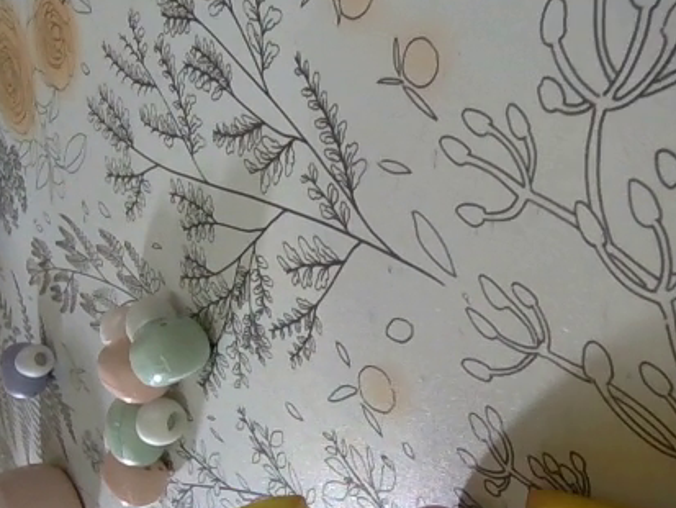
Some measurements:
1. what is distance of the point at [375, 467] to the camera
4.6 inches
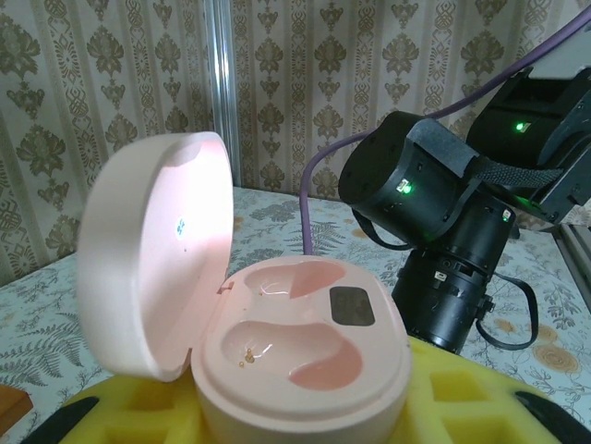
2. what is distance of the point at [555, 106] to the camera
8.5 inches
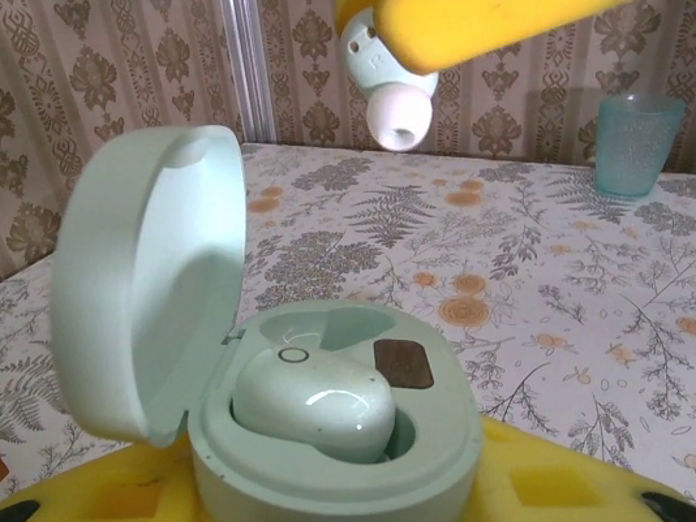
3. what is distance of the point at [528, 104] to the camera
27.3 inches
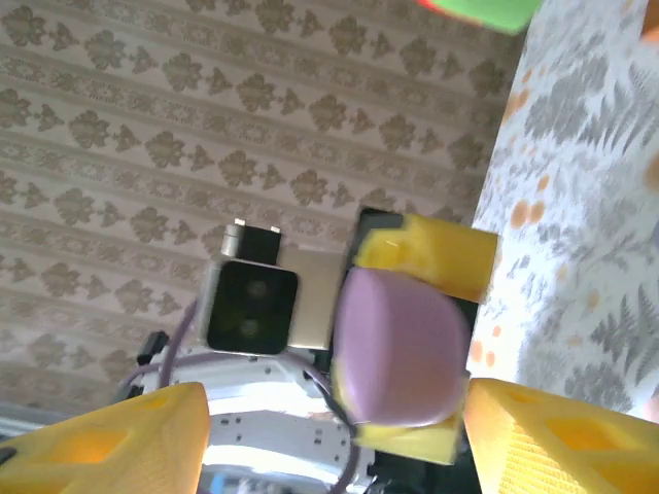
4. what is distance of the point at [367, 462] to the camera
17.5 inches
